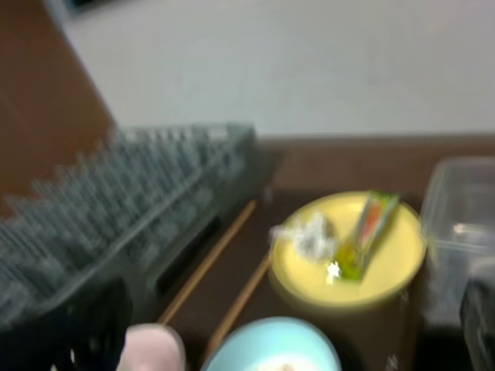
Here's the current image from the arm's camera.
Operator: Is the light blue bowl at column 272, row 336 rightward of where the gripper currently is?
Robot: Nope
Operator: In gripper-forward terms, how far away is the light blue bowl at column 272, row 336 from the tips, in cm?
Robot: Approximately 15 centimetres
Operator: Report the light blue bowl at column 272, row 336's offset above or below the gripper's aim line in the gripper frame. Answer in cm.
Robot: 18 centimetres down
